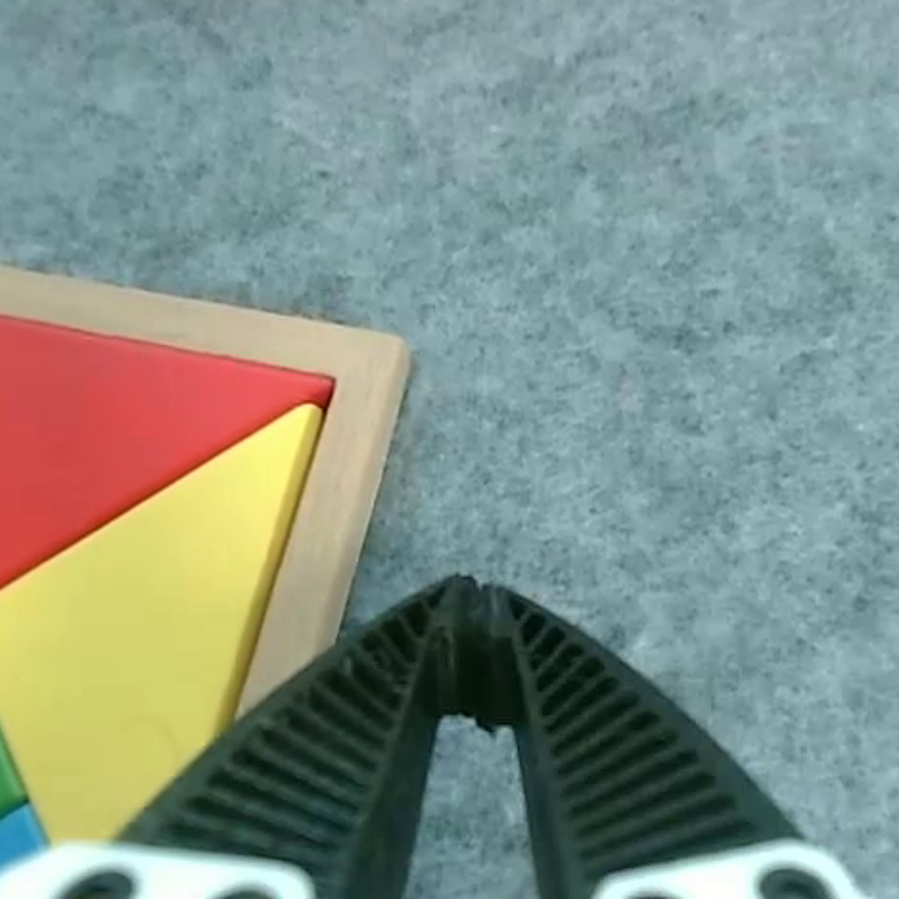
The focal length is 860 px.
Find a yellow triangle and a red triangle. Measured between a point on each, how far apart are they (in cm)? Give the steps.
Yellow triangle: pixel (110, 654), depth: about 13.9 cm
Red triangle: pixel (48, 428), depth: about 15.1 cm
Gap in the image plane: about 4.0 cm
Depth gap = 15.1 - 13.9 = 1.2 cm
Total distance = sqrt(gap in the image plane^2 + depth gap^2) = sqrt(4.0^2 + 1.2^2) = 4.2 cm
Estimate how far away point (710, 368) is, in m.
0.154
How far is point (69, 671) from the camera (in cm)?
13.9
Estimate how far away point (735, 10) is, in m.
0.173
